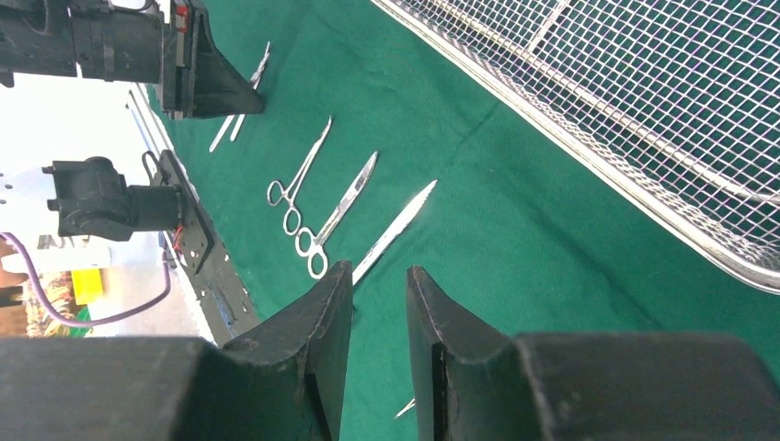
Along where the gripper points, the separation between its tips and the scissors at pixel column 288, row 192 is 19.9 centimetres.
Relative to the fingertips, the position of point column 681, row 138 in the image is higher.
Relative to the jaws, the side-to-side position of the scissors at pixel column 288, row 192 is 9.3 centimetres left.
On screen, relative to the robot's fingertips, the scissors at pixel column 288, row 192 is higher.
